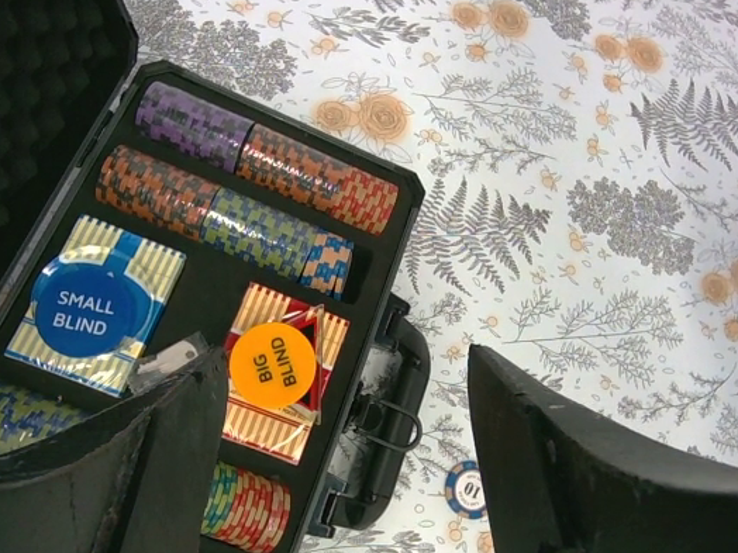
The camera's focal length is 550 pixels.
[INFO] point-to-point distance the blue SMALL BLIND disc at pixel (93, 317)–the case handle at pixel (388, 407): 19.4 cm.
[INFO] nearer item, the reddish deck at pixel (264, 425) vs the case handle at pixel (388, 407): The reddish deck.
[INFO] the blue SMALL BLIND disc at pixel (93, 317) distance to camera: 29.2 cm.
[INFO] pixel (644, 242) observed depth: 49.3 cm.
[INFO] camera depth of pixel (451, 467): 39.6 cm.
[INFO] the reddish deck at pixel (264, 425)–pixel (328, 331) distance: 6.7 cm.
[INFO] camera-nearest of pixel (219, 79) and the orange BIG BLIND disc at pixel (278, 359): The orange BIG BLIND disc at pixel (278, 359).
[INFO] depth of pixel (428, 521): 38.1 cm.
